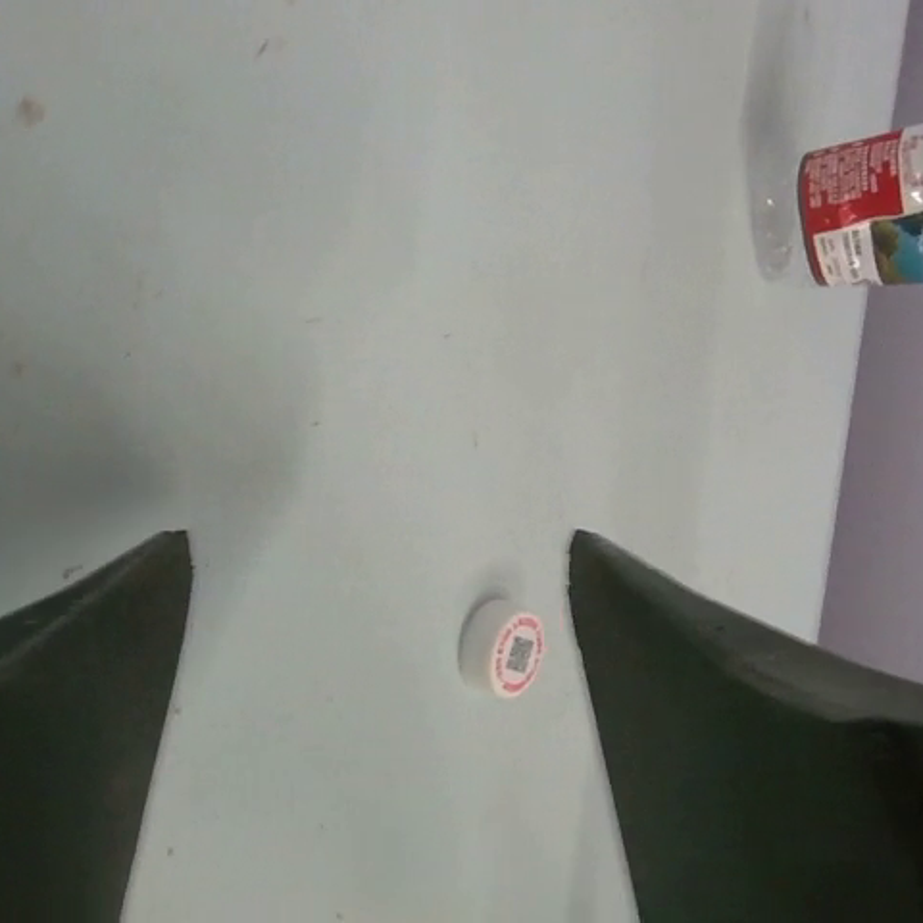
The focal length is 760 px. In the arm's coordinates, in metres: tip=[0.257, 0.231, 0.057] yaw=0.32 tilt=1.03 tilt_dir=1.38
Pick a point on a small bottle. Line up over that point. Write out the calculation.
Small bottle: pixel (885, 210)
Where the gripper would land: (274, 531)
Offset right in the picture: about 0.281 m
Offset up in the picture: about 0.120 m
Picture right, in the arm's axes = (cos(yaw), sin(yaw)) = (cos(0.32), sin(0.32)) = (0.949, 0.315)
Picture up, in the arm's axes = (-sin(yaw), cos(yaw)) = (-0.315, 0.949)
Move = offset right * picture right + offset up * picture up = 0.281 * (0.949, 0.315) + 0.120 * (-0.315, 0.949) = (0.229, 0.202) m
Goal = tip + move = (0.257, 0.231) + (0.229, 0.202) = (0.486, 0.433) m
Distance to move = sqrt(0.229^2 + 0.202^2) = 0.305 m
Lined up already (within 0.02 m)? 0.305 >= 0.02, so no
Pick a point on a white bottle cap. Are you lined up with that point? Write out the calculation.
White bottle cap: pixel (504, 635)
Where the gripper would land: (274, 531)
Offset right in the picture: about 0.088 m
Offset up in the picture: about -0.042 m
Picture right, in the arm's axes = (cos(yaw), sin(yaw)) = (cos(0.32), sin(0.32)) = (0.949, 0.315)
Picture up, in the arm's axes = (-sin(yaw), cos(yaw)) = (-0.315, 0.949)
Move = offset right * picture right + offset up * picture up = 0.088 * (0.949, 0.315) + (-0.042) * (-0.315, 0.949) = (0.097, -0.012) m
Goal = tip + move = (0.257, 0.231) + (0.097, -0.012) = (0.354, 0.219) m
Distance to move = sqrt(0.097^2 + (-0.012)^2) = 0.098 m
Lined up (within 0.02 m)? 0.098 >= 0.02, so no
